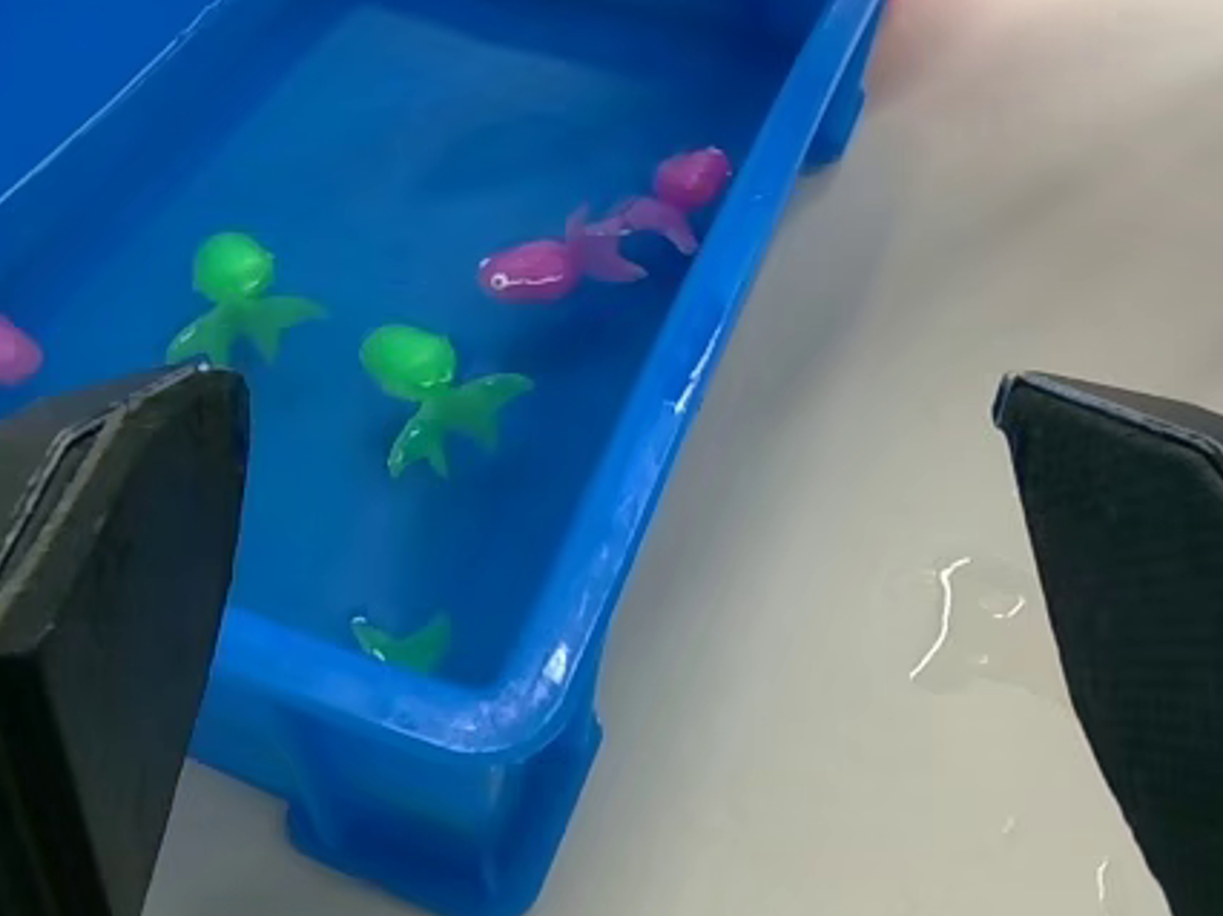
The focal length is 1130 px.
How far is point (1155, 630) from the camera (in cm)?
7.7
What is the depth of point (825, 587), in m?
0.249
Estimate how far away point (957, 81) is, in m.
0.386
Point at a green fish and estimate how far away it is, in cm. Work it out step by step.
Location: (409, 363)
Edges: (393, 475), (454, 352)
Size in pixels = √((454 - 393)² + (475 - 352)²) = 137 px
Real size ≈ 3.1 cm
Depth = focal length · real size / size in pixels = 1130 · 3.1 / 137 = 25.6 cm
